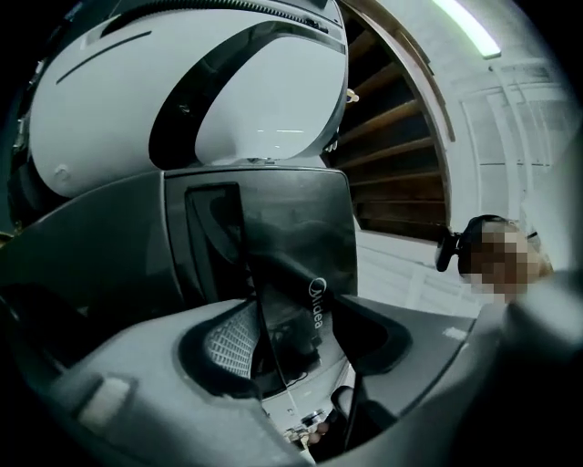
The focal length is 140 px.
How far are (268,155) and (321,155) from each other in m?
1.473

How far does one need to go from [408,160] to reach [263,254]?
1.449 metres

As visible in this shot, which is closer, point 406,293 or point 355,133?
point 355,133

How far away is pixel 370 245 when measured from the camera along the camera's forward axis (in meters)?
1.792

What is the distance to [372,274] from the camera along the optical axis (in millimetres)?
2074

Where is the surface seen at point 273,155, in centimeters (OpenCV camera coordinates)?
(-6.1, -23.6, 40.5)

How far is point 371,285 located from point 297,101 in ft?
8.579

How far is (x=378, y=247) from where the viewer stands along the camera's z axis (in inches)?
65.71

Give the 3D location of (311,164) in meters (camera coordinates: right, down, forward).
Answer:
(0.237, -0.809, 1.608)

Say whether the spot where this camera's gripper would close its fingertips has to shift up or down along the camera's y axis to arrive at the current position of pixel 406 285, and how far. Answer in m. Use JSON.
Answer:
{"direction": "down", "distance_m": 0.715}

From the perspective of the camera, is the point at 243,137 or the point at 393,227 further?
the point at 393,227

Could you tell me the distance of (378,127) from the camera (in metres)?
0.908

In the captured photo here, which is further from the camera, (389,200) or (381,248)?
(381,248)

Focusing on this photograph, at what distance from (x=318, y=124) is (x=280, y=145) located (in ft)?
0.384

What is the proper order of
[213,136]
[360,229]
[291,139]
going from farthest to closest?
[360,229] > [291,139] > [213,136]

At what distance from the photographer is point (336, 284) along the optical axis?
0.349ft

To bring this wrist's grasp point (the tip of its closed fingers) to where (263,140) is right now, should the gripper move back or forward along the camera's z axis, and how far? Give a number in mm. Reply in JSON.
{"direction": "forward", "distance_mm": 192}

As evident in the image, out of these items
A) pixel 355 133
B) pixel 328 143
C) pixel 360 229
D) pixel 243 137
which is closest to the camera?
pixel 243 137

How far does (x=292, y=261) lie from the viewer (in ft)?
0.311

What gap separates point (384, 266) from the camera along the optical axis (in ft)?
6.044

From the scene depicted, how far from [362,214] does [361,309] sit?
207.6cm

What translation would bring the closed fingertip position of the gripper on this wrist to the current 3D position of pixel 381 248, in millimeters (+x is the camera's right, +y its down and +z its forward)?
(1156, 195, 1516)

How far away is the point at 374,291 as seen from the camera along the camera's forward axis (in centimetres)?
203.5

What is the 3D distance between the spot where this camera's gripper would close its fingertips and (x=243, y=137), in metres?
0.329

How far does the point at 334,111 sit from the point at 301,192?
1.079ft

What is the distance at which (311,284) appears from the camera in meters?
0.099

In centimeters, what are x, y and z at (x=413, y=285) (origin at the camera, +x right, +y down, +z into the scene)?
(140.5, 64.8, 124.3)
